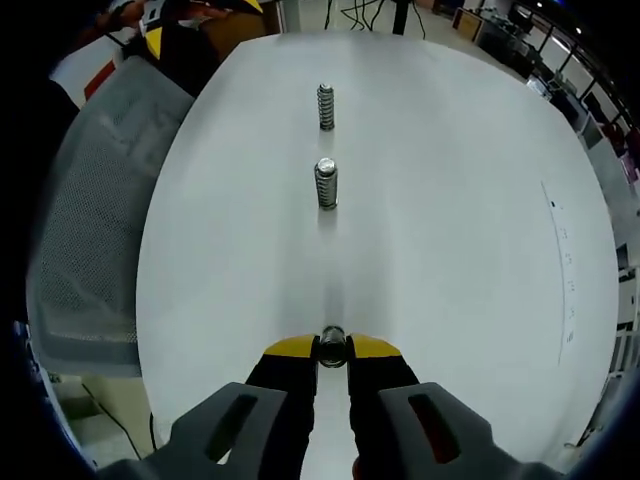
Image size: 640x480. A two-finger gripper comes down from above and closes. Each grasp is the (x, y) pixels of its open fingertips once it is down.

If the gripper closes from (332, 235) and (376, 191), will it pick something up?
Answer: No

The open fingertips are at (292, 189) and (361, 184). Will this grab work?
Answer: Yes

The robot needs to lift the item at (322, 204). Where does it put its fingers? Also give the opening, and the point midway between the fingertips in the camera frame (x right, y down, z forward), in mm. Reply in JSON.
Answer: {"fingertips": [[303, 190], [351, 188]], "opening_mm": 37, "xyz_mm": [-1, -42, 156]}

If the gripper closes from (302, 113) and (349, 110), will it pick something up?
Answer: Yes

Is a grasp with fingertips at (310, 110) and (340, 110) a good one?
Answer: Yes

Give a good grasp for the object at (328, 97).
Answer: [[295, 114], [354, 108]]

